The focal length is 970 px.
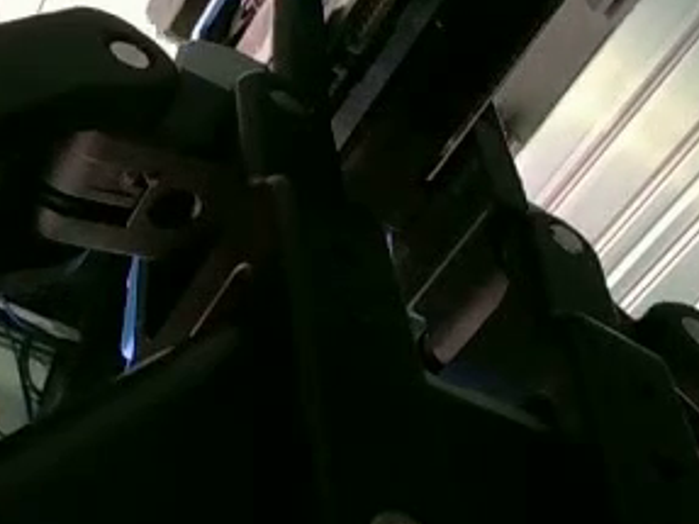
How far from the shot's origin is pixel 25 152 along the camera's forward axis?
0.10 meters

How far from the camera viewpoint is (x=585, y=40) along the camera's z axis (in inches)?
19.08

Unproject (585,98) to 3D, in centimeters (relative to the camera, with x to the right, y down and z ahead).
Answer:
(12.5, -8.7, 51.2)

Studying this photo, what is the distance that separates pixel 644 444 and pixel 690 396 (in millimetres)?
31

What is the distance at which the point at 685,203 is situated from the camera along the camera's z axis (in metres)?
0.55

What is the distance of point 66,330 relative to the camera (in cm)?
136.9

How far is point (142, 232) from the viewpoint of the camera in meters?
0.11

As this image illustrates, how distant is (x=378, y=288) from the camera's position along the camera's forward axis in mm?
93

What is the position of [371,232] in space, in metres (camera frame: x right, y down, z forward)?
(0.002, -0.003, 0.100)

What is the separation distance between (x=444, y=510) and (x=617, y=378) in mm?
32

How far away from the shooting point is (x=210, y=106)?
11.6cm

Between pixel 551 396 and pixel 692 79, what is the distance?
17.55 inches

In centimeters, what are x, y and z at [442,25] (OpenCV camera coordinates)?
(1.3, -3.3, 13.3)

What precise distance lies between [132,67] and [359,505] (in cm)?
5.9

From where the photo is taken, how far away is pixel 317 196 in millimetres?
101

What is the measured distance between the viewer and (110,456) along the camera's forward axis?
7.3 centimetres

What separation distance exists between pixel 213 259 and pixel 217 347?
20 millimetres
